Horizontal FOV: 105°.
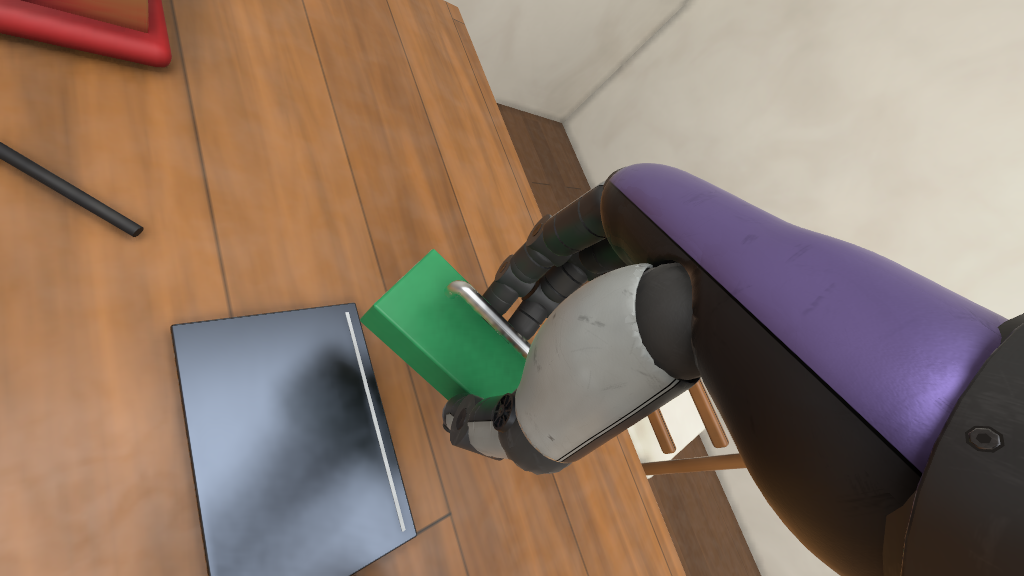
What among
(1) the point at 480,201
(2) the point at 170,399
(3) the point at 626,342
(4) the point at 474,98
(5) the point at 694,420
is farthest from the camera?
(5) the point at 694,420

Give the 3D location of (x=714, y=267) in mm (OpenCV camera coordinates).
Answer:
(57, -6, 112)

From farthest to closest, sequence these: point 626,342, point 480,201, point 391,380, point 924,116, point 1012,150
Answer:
point 924,116 > point 1012,150 > point 480,201 > point 391,380 > point 626,342

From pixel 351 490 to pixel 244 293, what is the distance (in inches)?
7.51

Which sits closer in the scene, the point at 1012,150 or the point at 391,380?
the point at 391,380

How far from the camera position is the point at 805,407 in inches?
3.10

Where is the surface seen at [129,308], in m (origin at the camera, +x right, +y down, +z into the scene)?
(-0.282, 0.015, 0.291)

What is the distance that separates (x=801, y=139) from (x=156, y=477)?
2.131m

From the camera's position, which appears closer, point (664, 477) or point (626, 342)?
point (626, 342)

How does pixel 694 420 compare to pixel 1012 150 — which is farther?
pixel 1012 150

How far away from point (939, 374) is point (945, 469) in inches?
0.63

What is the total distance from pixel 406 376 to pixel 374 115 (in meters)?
0.345

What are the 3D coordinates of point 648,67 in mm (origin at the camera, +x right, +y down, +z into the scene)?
(718, -1159, 2074)

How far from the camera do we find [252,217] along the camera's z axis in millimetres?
371

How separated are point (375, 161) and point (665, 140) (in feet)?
6.335

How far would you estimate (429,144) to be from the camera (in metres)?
0.562

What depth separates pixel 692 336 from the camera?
0.113 metres

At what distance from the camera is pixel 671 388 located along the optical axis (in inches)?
5.02

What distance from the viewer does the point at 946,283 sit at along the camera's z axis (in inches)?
54.71

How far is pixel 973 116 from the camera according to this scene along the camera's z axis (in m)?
1.311

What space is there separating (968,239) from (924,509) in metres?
1.974

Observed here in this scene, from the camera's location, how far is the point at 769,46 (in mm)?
1692

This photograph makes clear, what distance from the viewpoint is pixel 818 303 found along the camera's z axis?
86 mm
